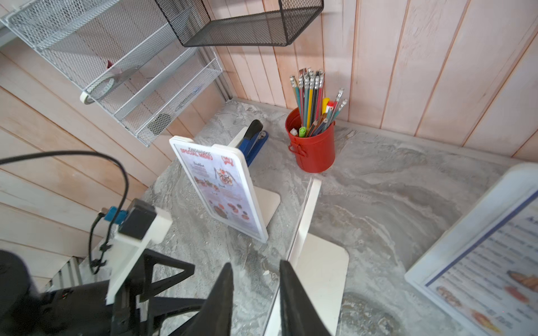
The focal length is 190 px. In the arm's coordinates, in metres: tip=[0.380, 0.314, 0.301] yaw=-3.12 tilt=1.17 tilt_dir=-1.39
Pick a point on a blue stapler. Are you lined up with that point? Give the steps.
Blue stapler: at (253, 139)
Going straight down, the gripper lands at: (321, 311)
Error right in the image ≈ -0.107 m
Error up in the image ≈ 0.358 m
Image right, in the arm's axes = (cos(yaw), sin(yaw)) = (cos(-3.12), sin(-3.12)) = (-1.000, -0.022)
Image up, in the arm's axes = (-sin(yaw), cos(yaw)) = (0.022, -1.000)
Move = error right · image right + error up · image up = -0.107 · (-1.000, -0.022) + 0.358 · (0.022, -1.000) = (0.115, -0.356) m
New position = tip + move = (0.380, 0.314) + (0.115, -0.356) = (0.495, -0.042) m
Length of the move = √(0.115² + (-0.356)²) = 0.374 m
Lined up (within 0.02 m)? 0.374 ≥ 0.02, so no
